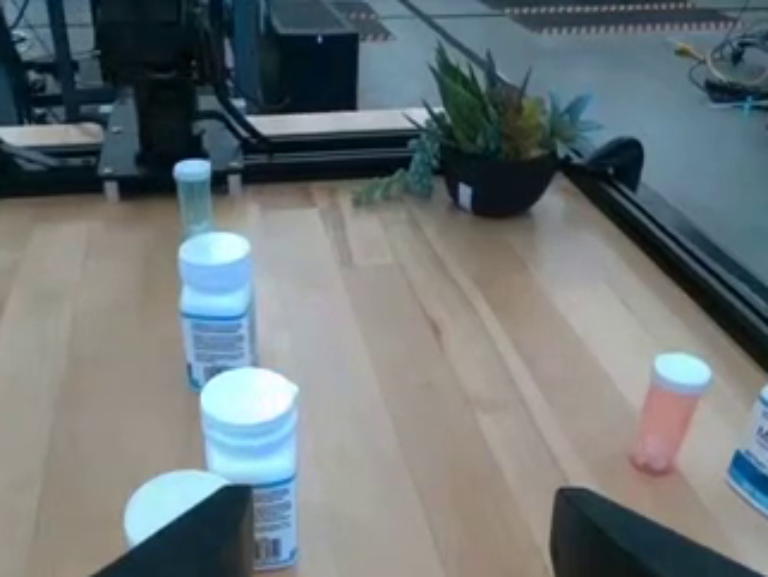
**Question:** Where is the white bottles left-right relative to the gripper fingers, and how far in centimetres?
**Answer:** left by 4.3

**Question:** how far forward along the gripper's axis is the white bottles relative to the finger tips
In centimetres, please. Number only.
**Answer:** 19.2

